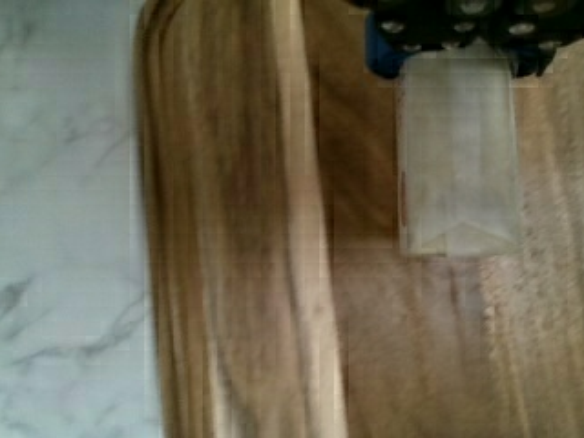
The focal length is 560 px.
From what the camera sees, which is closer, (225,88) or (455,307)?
(455,307)

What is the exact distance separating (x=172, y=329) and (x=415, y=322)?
122 mm

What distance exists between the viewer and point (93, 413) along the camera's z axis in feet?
1.02

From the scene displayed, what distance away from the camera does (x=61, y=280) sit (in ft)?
1.04

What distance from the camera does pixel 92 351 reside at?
31.3 centimetres

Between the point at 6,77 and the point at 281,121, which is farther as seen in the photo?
the point at 6,77

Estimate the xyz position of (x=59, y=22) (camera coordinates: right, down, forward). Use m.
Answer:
(-0.130, -0.110, 0.327)

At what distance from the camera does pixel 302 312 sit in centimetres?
28.1

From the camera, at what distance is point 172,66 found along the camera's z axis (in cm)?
30.0

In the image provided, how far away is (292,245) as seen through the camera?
0.930 feet

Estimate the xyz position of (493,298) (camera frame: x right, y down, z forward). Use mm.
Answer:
(98, 39, 268)

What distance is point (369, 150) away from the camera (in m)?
0.28

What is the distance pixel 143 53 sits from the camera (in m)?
0.31

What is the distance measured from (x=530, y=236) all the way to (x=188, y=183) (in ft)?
0.57

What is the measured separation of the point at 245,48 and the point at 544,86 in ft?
0.50

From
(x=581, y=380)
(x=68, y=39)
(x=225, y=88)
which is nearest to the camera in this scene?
(x=581, y=380)

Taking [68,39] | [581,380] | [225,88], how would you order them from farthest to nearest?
[68,39] → [225,88] → [581,380]

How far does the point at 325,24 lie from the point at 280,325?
15.4 cm

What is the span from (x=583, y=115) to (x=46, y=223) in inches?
11.26

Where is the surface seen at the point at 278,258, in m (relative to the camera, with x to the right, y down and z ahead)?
(-0.007, 0.020, 0.284)

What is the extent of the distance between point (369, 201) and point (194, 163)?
0.303ft

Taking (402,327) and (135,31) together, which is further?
(135,31)

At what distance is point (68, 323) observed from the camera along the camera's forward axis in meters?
0.32
